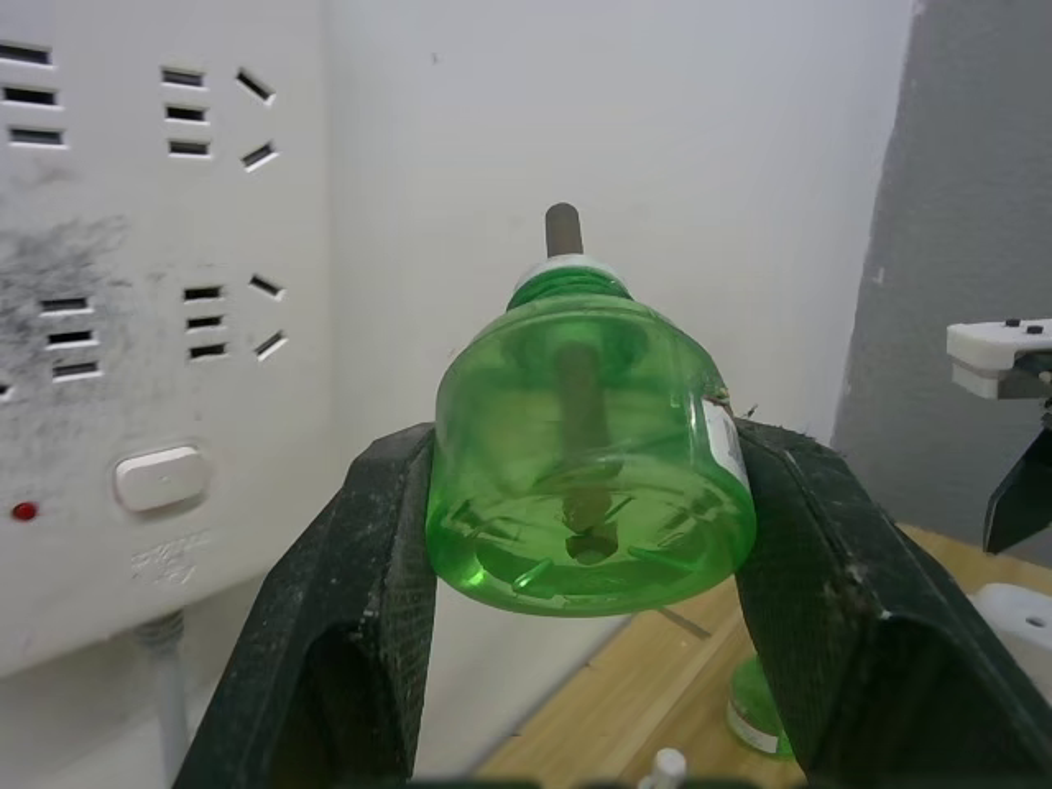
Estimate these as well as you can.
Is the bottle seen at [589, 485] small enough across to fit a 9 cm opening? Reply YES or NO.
YES.
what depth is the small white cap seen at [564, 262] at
Looks like 10.3 cm.
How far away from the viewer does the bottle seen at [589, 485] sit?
About 7.2 cm from the camera.
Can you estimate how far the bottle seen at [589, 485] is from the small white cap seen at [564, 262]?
Best guess: 4.4 cm.
